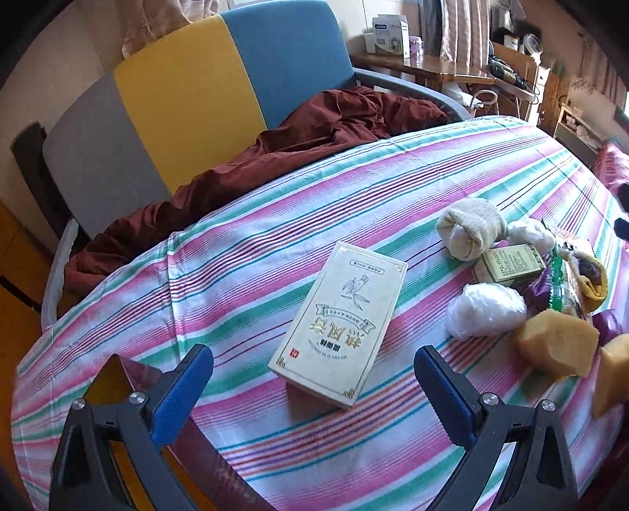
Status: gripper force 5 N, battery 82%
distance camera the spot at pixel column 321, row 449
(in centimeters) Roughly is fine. approximately 14 centimetres
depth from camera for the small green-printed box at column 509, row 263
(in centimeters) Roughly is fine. approximately 16 centimetres
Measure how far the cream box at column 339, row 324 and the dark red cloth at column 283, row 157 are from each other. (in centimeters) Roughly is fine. approximately 26 centimetres
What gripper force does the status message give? 5 N
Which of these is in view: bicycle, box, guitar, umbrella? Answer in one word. Box
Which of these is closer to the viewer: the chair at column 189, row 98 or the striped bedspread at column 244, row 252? the striped bedspread
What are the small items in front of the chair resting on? They are resting on a striped cloth with pink, green, blue and white stripes.
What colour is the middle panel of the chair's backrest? Mustard yellow
